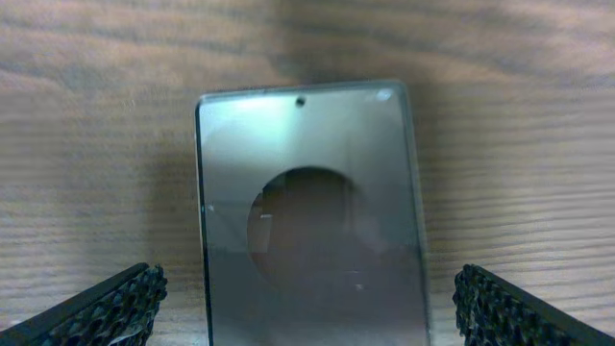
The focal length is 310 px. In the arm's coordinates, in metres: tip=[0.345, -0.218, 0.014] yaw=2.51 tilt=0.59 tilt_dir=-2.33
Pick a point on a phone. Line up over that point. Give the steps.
Phone: pixel (310, 192)
Where the gripper would land: (304, 277)
Offset right in the picture: about 0.002 m
Offset up in the picture: about 0.028 m
Picture right, in the arm's axes = (cos(yaw), sin(yaw)) = (cos(2.51), sin(2.51)) = (-0.807, 0.590)
Picture up, in the arm's axes = (-sin(yaw), cos(yaw)) = (-0.590, -0.807)
Move = offset right * picture right + offset up * picture up = 0.002 * (-0.807, 0.590) + 0.028 * (-0.590, -0.807) = (-0.018, -0.021) m
New position = tip + move = (0.345, -0.218) + (-0.018, -0.021) = (0.327, -0.239) m
Distance to move = sqrt((-0.018)^2 + (-0.021)^2) = 0.028 m
Already lined up (within 0.02 m)? 0.028 >= 0.02, so no
